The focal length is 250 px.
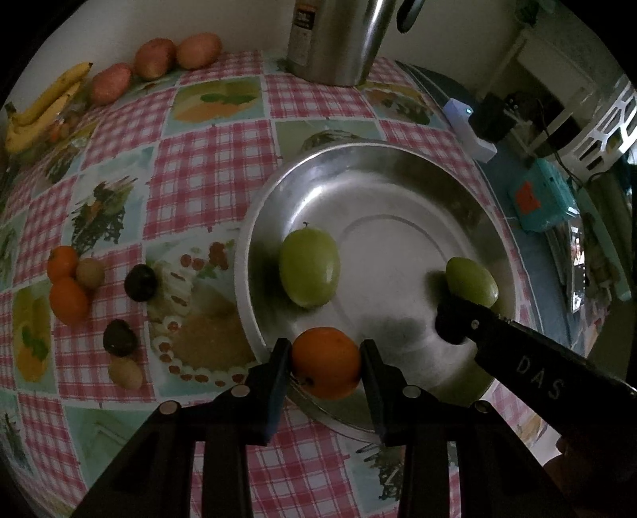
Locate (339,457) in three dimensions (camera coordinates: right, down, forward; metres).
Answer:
(0.012, 0.125, 0.140)

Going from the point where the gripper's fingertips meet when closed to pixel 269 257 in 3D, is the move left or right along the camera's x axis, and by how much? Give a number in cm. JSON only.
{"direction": "left", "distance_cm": 3.5}

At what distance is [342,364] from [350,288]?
83 mm

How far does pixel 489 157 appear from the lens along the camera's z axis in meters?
0.263

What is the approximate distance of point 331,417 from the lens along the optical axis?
0.121m

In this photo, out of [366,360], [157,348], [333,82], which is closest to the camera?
[366,360]

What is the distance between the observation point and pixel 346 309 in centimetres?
17.4

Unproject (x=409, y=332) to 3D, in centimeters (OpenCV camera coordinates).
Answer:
(6.7, 4.0, 17.8)

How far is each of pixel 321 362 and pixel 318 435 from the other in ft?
0.274

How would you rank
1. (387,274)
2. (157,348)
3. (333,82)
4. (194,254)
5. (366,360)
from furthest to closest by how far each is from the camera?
(333,82) → (387,274) → (194,254) → (157,348) → (366,360)

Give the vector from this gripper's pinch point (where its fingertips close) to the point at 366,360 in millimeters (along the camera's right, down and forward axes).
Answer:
(19, 0, -29)

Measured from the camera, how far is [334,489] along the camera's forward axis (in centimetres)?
12.9

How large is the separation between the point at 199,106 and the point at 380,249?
0.264m

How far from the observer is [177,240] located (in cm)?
16.5

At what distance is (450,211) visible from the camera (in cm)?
21.1

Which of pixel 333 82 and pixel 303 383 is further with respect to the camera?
pixel 333 82

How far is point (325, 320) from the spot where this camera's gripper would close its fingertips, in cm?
3.9

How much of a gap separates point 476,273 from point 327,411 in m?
0.150

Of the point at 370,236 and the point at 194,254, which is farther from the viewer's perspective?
the point at 370,236

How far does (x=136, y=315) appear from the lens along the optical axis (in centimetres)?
14.4

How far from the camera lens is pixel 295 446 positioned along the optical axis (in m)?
0.139

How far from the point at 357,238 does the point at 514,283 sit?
0.154 metres

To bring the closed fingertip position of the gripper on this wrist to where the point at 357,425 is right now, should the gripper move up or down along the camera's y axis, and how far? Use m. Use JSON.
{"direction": "down", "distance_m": 0.050}

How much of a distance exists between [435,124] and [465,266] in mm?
234

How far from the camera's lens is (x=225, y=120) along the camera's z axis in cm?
20.6

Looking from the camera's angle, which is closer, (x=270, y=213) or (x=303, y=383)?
(x=303, y=383)

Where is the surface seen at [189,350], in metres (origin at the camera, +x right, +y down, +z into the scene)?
(-0.092, 0.049, 0.147)
